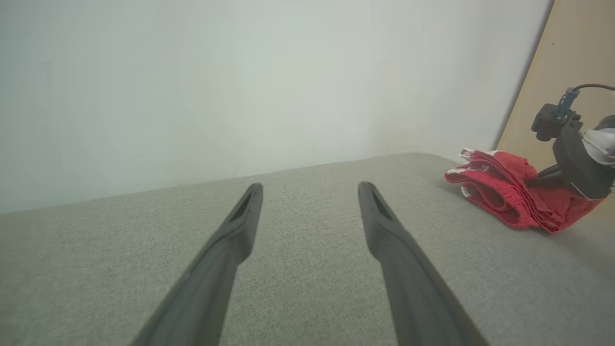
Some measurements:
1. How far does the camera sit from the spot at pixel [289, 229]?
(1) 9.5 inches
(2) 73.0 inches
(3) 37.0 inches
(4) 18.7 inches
1
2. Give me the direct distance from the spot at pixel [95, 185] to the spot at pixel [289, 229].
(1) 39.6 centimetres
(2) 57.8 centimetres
1
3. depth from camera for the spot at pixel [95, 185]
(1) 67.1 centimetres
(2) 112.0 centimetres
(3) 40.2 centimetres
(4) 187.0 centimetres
3
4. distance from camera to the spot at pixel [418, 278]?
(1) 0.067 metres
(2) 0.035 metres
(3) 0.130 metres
1
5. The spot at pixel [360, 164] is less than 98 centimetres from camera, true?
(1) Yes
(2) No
1
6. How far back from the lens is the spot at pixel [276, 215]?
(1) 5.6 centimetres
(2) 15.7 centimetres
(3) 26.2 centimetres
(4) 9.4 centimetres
3
